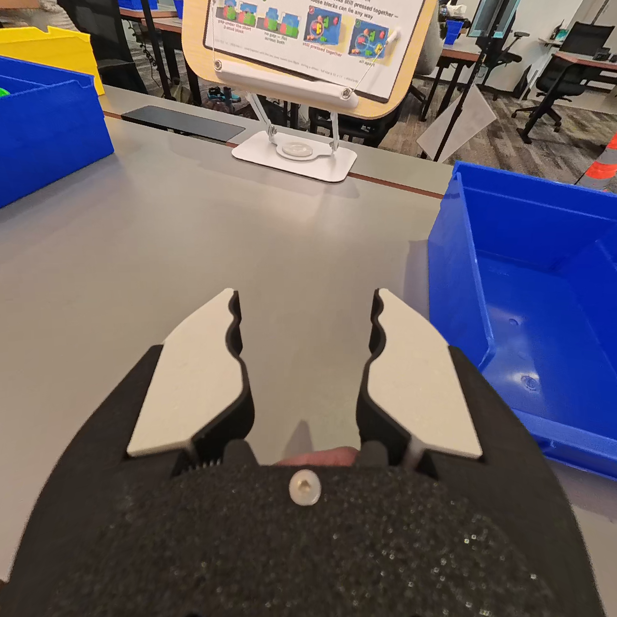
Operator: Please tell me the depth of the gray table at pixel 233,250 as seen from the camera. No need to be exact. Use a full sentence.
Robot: The gray table at pixel 233,250 appears at a camera distance of 326 millimeters.
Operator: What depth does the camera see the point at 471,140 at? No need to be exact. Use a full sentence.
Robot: The z-distance from the camera to the point at 471,140 is 3032 millimeters.
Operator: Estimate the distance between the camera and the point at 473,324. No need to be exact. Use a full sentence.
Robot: The camera sees the point at 473,324 at a depth of 168 millimeters.
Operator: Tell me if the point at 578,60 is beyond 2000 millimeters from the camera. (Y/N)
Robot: Y
